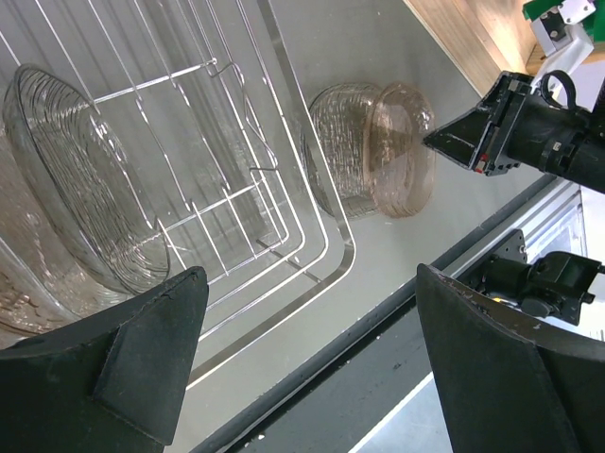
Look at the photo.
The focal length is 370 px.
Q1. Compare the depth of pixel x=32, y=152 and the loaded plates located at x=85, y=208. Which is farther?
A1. The loaded plates located at x=85, y=208 is the more distant one.

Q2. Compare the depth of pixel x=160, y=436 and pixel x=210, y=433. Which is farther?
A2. Pixel x=210, y=433 is the more distant one.

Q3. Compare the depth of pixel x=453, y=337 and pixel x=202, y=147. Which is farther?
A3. Pixel x=202, y=147 is the more distant one.

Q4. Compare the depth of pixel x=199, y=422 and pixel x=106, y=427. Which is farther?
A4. Pixel x=199, y=422 is the more distant one.

